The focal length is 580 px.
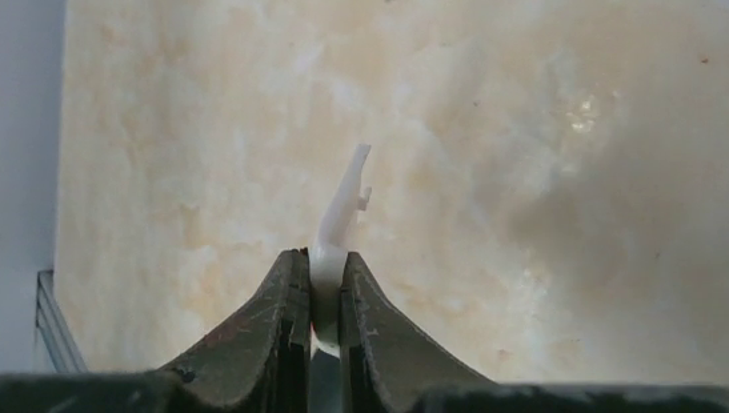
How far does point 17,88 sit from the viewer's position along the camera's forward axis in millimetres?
593

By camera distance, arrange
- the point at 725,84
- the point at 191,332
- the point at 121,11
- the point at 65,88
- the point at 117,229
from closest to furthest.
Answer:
1. the point at 725,84
2. the point at 191,332
3. the point at 121,11
4. the point at 117,229
5. the point at 65,88

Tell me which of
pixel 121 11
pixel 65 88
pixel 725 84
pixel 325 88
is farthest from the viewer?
pixel 65 88

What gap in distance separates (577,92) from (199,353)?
12.1 cm

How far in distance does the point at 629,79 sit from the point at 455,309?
3.54 inches

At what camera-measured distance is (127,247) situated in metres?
0.442

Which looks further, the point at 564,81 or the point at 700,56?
the point at 564,81

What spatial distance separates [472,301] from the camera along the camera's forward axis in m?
0.189

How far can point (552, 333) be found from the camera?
0.168m

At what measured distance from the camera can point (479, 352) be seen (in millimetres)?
188

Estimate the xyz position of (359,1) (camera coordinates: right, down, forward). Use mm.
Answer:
(-2, -79, 219)

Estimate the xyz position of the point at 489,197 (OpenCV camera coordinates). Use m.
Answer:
(0.039, -0.003, 0.180)

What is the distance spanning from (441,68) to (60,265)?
0.560 meters

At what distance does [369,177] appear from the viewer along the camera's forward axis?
22.2 cm

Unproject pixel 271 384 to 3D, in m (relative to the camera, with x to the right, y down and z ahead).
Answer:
(-0.011, 0.022, 0.071)

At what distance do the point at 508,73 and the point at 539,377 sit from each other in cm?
9.0

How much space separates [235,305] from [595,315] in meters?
0.205

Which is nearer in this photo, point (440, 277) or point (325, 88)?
point (440, 277)

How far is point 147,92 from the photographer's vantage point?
39.0 cm

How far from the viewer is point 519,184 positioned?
0.172 meters

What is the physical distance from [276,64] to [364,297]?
183 millimetres

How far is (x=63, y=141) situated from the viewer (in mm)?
574

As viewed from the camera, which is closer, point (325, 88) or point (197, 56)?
point (325, 88)
